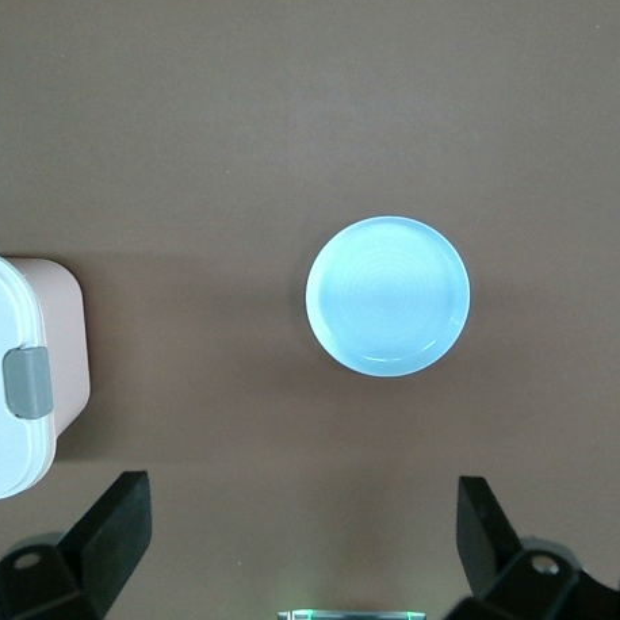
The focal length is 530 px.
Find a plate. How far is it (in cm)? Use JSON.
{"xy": [389, 280], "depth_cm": 60.0}
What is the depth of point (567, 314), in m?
0.614
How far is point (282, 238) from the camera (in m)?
0.598
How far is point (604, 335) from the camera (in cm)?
61.9
